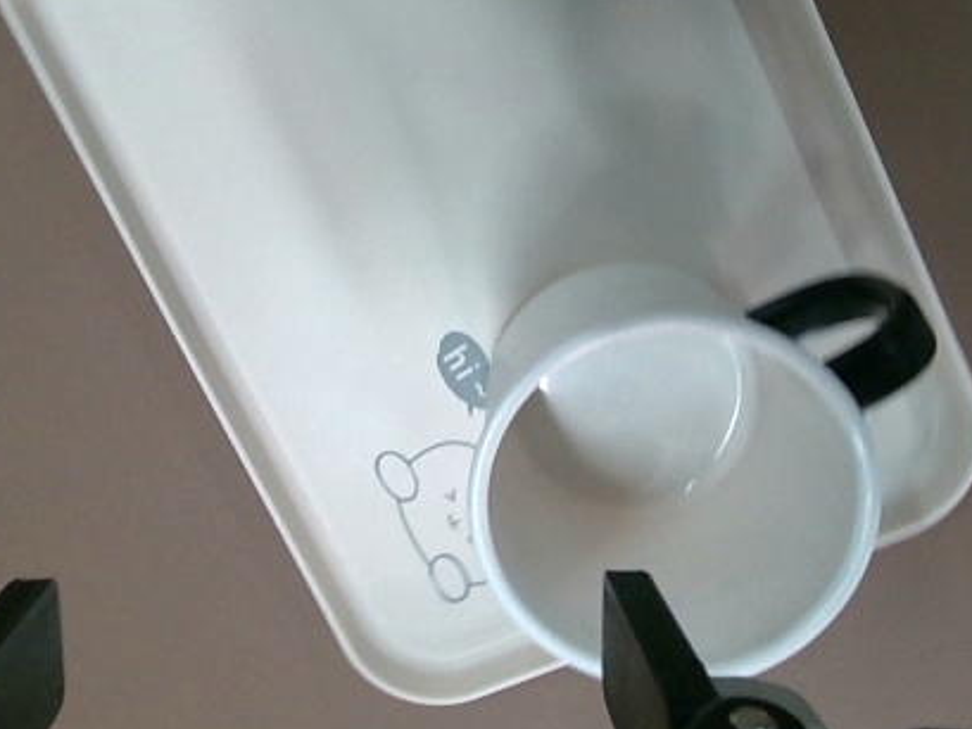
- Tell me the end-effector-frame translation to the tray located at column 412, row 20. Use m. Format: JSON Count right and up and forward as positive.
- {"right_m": 0.015, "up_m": 0.122, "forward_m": 0.132}
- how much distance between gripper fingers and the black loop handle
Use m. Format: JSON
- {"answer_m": 0.148}
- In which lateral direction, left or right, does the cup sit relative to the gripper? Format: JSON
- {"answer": "right"}
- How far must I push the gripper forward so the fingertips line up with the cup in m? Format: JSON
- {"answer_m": 0.131}
